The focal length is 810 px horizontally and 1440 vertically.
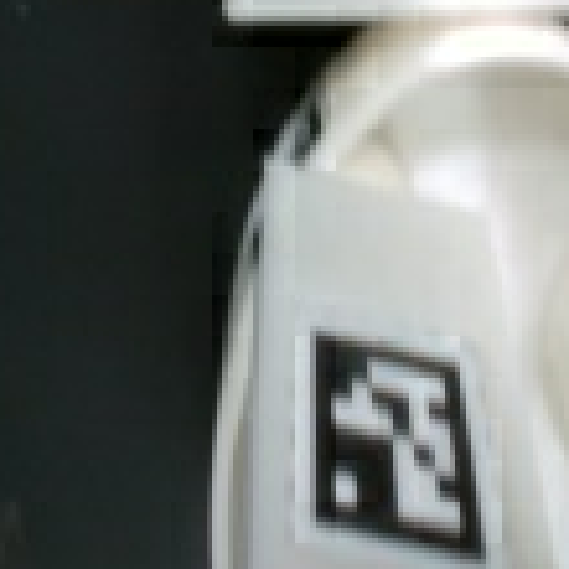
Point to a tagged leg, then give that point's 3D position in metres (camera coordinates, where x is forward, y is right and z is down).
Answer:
(406, 421), at (0.104, 0.015, 0.010)

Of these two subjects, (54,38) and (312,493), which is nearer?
(312,493)

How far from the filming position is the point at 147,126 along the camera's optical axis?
0.170m

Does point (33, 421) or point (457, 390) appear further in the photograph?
point (33, 421)

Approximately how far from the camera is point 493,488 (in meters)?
0.099

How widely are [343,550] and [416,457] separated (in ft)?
0.046

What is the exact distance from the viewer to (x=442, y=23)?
5.48 inches

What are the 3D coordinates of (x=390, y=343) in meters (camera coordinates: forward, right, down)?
(0.112, 0.014, 0.005)

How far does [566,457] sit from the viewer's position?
16.5cm

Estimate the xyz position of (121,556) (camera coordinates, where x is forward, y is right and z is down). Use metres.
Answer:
(0.186, -0.036, 0.034)

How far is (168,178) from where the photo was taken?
172 millimetres

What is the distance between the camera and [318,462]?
98mm

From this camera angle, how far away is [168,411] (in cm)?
18.0

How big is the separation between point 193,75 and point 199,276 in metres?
0.025

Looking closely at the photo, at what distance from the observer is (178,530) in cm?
18.5

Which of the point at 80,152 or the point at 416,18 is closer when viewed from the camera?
the point at 416,18

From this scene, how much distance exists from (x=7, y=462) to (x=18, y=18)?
5.5 centimetres
